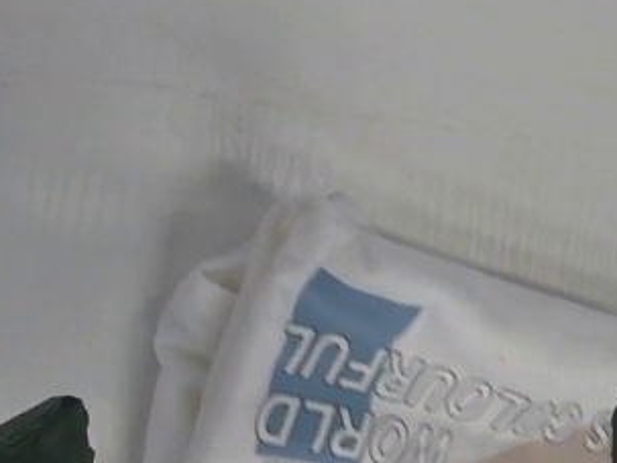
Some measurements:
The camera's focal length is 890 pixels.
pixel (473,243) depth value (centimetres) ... 27
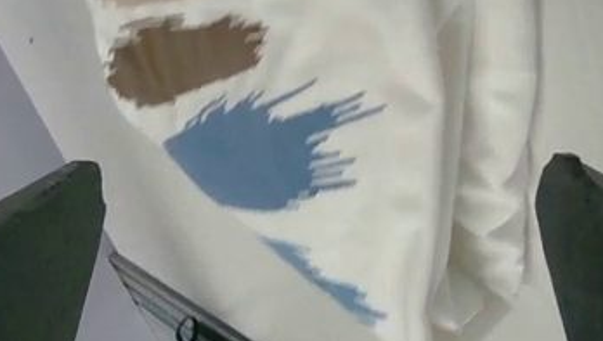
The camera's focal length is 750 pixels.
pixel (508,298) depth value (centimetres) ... 31
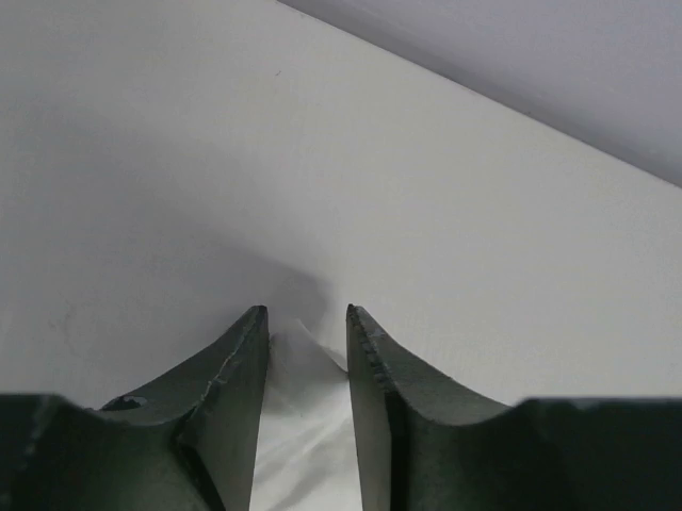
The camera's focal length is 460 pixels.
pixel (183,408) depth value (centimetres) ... 7
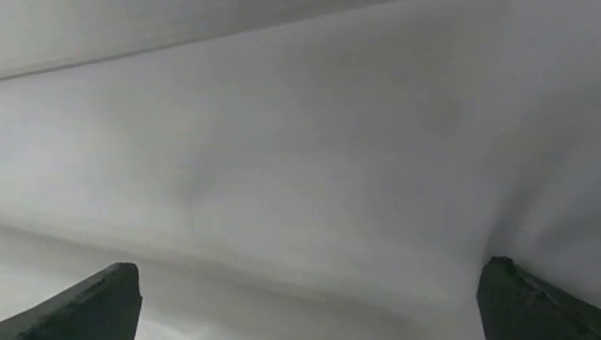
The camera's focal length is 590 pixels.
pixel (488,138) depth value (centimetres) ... 14
